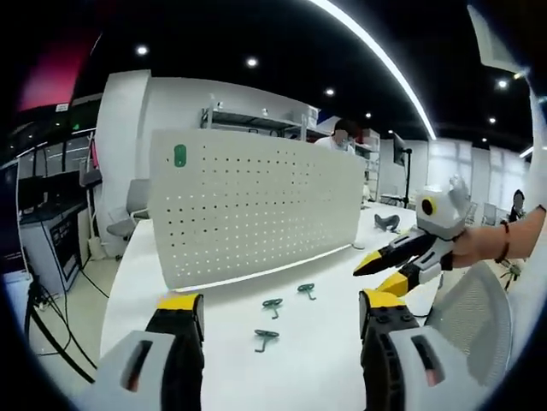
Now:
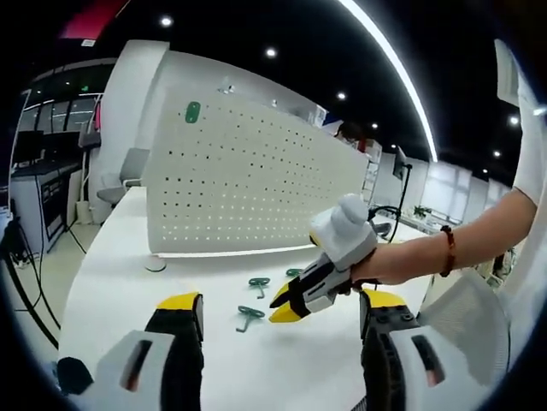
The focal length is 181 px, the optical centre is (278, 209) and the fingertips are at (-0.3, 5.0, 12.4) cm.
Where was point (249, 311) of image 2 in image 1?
[265, 333]
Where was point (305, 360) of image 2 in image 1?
[319, 371]
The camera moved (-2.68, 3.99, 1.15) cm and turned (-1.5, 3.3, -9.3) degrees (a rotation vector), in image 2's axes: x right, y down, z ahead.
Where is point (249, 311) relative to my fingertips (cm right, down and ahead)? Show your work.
In image 1: (265, 333)
Lens distortion: too large to triangulate
Estimated depth ≈ 25.5 cm
Right of the camera ≈ -4.5 cm
Down from the camera ≈ 16.2 cm
From the fingertips = (right, down, depth) - fingertips = (-4.5, 16.2, 25.5) - (-0.3, 5.0, 12.4) = (-4.2, 11.2, 13.1) cm
Between the fingers? no
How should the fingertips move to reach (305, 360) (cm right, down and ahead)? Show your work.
In image 1: (319, 371)
Lens distortion: too large to triangulate
Estimated depth ≈ 19.0 cm
Right of the camera ≈ 3.9 cm
Down from the camera ≈ 21.4 cm
From the fingertips = (right, down, depth) - fingertips = (3.9, 21.4, 19.0) - (-0.3, 5.0, 12.4) = (4.2, 16.4, 6.6) cm
Between the fingers? no
